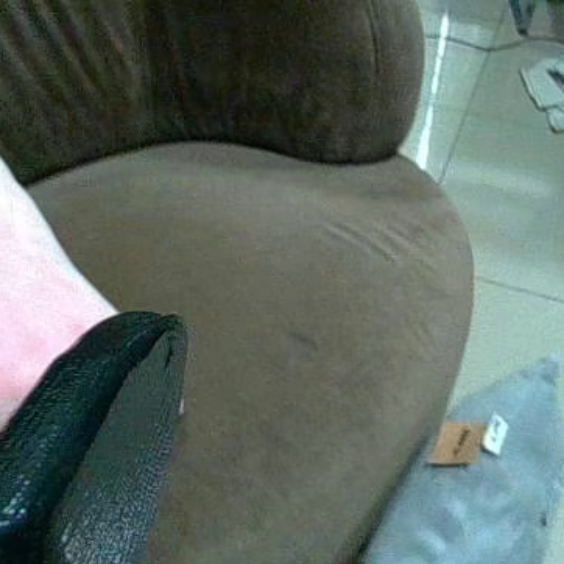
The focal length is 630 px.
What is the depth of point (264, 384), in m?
0.50
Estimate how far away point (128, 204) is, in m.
0.65
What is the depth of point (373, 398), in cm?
50.8
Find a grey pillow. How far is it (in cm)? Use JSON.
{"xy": [465, 513], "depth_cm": 45.7}
